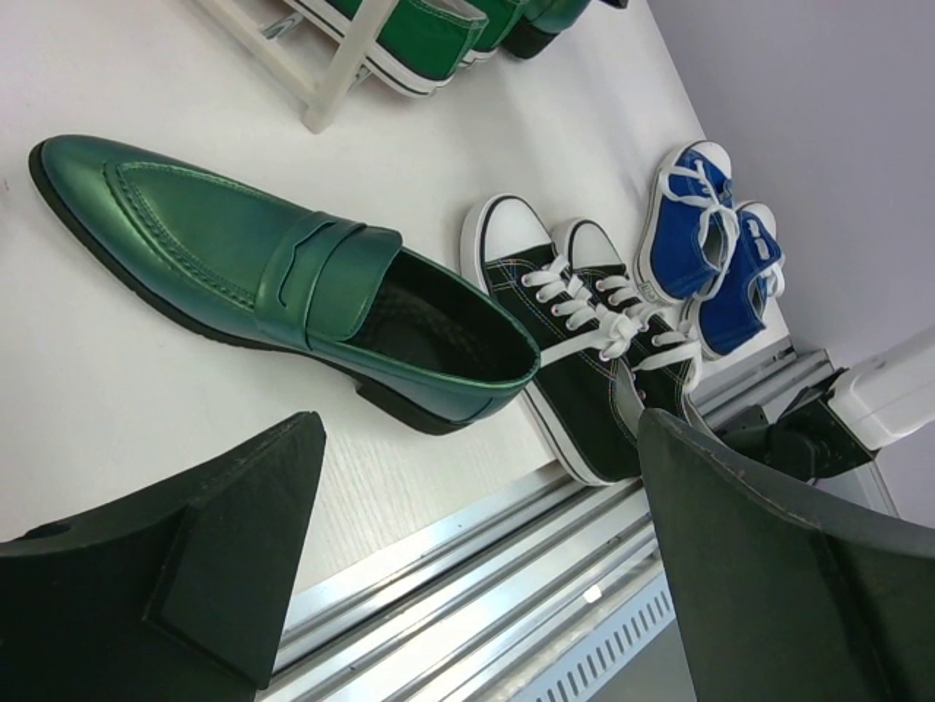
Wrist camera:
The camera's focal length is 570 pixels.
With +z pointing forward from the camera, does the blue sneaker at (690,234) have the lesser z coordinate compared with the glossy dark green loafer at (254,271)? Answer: No
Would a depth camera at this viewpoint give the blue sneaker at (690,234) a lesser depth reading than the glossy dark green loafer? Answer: No
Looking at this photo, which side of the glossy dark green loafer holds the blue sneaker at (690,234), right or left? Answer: Right
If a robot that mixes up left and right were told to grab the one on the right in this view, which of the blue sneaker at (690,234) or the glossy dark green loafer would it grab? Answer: The glossy dark green loafer
